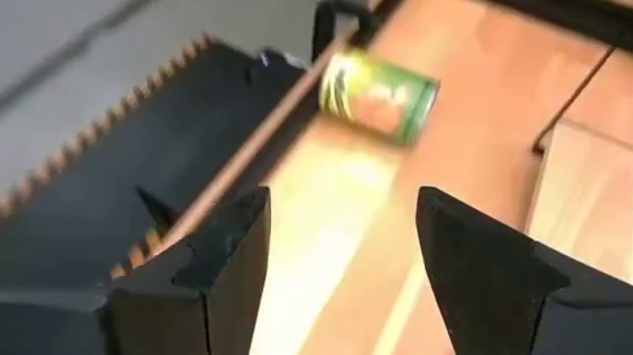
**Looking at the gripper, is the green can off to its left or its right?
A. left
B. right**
B.

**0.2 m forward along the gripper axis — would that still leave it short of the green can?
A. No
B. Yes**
B.

